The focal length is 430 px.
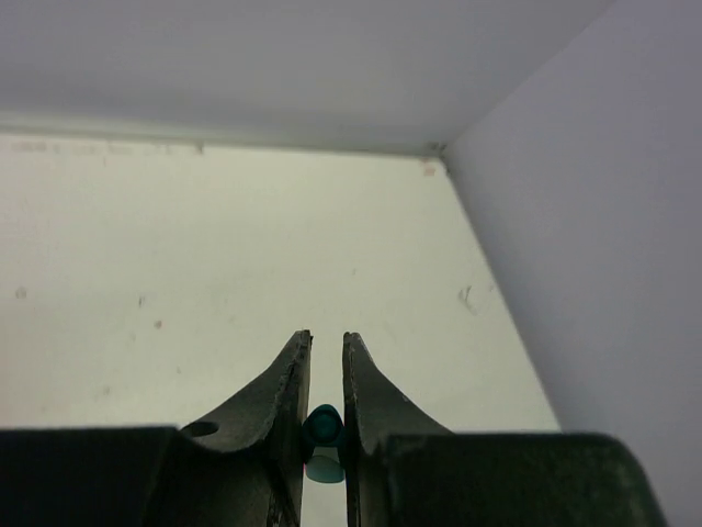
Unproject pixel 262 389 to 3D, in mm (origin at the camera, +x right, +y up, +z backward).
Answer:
(-21, -27, -93)

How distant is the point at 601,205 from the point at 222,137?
0.549 m

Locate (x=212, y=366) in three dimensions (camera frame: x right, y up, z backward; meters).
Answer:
(-0.140, -0.096, -0.411)

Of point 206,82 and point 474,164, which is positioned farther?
point 474,164

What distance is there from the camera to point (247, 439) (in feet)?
0.205

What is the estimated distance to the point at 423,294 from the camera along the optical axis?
24.20 inches

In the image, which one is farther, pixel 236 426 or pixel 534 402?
pixel 534 402

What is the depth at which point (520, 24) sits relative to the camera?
1.853ft

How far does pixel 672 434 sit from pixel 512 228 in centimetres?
37.9

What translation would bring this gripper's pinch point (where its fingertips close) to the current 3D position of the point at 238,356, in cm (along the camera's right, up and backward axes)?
(-11.2, -6.5, -28.1)

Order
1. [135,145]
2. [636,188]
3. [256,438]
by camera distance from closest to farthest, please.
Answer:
[256,438]
[135,145]
[636,188]

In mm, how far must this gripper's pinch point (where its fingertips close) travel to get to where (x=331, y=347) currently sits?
353

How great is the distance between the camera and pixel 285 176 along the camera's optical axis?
56.0cm

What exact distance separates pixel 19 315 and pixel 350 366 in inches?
14.10

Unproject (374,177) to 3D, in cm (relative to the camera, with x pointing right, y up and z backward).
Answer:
(2.6, 13.8, -65.9)

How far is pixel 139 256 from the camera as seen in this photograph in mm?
415

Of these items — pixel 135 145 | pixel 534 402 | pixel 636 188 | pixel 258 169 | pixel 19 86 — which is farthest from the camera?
pixel 534 402

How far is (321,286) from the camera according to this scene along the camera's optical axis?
0.522 metres

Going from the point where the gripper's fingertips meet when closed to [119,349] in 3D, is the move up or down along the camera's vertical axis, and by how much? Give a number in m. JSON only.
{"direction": "down", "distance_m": 0.048}

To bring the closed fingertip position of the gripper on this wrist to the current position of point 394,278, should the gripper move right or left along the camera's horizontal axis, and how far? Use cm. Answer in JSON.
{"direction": "right", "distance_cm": 5.9}

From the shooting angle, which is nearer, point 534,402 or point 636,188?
point 636,188

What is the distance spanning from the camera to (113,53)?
392 mm

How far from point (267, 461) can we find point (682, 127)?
2.263 feet

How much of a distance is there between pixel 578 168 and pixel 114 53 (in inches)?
24.66

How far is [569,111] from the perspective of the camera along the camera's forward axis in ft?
2.155

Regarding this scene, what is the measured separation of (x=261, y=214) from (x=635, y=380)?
58.2 centimetres

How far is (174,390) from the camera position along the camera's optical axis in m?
0.384
